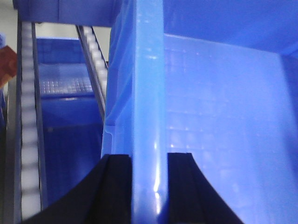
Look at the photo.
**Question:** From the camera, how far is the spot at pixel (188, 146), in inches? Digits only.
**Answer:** 10.8

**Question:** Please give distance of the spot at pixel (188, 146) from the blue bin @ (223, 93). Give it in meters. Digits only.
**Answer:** 0.096

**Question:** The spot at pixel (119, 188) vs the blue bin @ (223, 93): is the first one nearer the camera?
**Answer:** Yes

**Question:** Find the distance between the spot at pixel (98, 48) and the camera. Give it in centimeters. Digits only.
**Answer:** 56.8

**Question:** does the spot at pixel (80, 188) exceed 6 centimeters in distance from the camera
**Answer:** Yes

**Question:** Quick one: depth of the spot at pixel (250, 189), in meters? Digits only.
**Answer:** 0.283

